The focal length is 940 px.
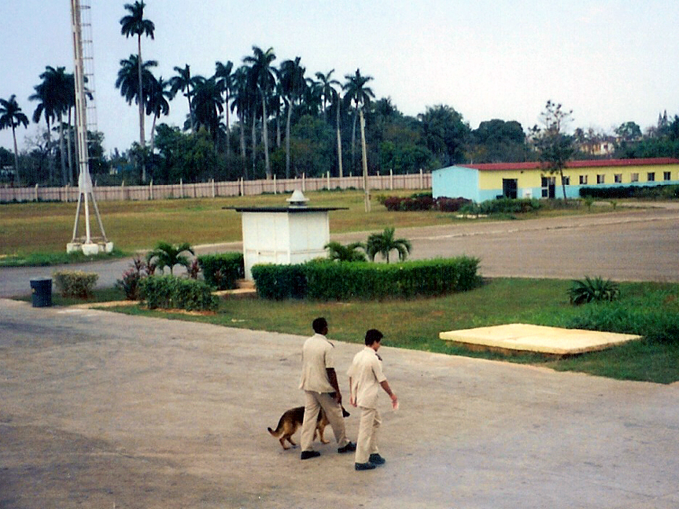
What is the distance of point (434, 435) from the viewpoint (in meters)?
9.87

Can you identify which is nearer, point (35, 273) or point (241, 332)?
point (241, 332)

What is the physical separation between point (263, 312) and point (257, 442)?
10.6 metres

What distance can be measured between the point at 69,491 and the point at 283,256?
51.7 feet

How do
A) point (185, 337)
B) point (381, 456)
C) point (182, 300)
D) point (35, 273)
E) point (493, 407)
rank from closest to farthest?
point (381, 456), point (493, 407), point (185, 337), point (182, 300), point (35, 273)

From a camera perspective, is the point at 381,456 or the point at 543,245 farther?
the point at 543,245

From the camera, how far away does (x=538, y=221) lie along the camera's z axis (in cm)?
5368

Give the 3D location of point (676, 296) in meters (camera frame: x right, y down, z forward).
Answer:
(6.60, 0.82, 18.51)

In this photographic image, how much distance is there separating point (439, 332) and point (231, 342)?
3.67 m

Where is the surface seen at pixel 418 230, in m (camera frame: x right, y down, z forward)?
(4.15, -1.24, 49.64)

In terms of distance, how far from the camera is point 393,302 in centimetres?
2108

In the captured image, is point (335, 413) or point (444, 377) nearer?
point (335, 413)

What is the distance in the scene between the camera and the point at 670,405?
10857mm

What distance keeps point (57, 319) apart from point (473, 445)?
1370 cm

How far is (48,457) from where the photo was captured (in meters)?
9.50

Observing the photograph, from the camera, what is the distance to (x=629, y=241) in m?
36.7

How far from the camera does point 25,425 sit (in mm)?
10951

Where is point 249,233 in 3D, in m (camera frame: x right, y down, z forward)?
(-2.39, -0.57, 25.07)

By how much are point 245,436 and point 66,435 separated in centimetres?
204

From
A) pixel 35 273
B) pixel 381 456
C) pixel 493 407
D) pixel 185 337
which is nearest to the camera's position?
pixel 381 456

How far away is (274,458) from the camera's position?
30.5 ft

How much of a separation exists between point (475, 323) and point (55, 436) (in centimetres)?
887

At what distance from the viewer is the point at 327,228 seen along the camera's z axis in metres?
24.6
